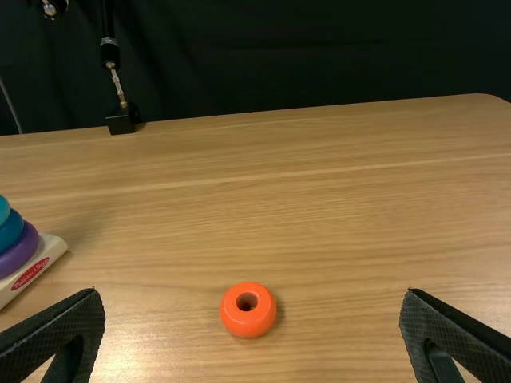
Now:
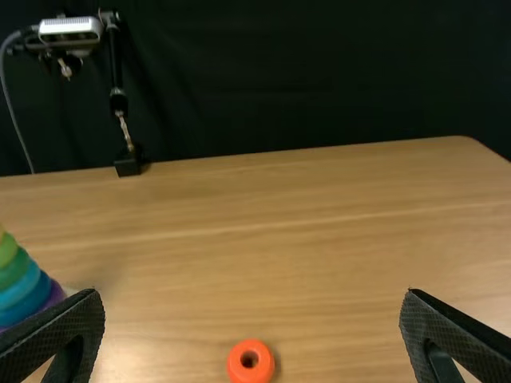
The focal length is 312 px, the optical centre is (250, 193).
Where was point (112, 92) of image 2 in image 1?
[103, 42]
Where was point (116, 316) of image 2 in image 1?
[99, 263]
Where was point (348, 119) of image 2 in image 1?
[356, 78]
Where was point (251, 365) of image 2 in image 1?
[248, 308]
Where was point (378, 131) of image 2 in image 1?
[388, 92]
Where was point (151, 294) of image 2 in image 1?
[138, 241]
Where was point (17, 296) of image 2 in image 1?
out of view
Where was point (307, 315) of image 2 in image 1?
[313, 261]
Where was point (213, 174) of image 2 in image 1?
[211, 130]
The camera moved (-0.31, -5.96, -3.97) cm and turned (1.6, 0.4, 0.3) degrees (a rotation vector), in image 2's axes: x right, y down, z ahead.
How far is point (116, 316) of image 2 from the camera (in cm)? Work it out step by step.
In image 1: (99, 263)
Lens distortion: small
Corrected for the turn = (99, 263) rotated by (-1.6, -0.4, -0.3) degrees = (96, 273)
Parallax in y = 273 - 316 = -43 px
Pixels from centre = 273 - 193 = 80 px
Depth = (focal length * move down - pixels from centre * move ahead) / parallax = (312 * (-5.96) - 80 * (-3.97)) / (-43) = (-1859.52 - (-317.6)) / (-43) = -1541.92 / (-43) = 35.9 cm
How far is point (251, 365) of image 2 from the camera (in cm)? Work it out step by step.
In image 1: (248, 308)
Lens distortion: small
Corrected for the turn = (248, 308) rotated by (-1.6, -0.4, -0.3) degrees = (246, 318)
Parallax in y = 318 - 365 = -47 px
Pixels from centre = 318 - 193 = 125 px
Depth = (focal length * move down - pixels from centre * move ahead) / parallax = (312 * (-5.96) - 125 * (-3.97)) / (-47) = (-1859.52 - (-496.25)) / (-47) = -1363.27 / (-47) = 29.0 cm
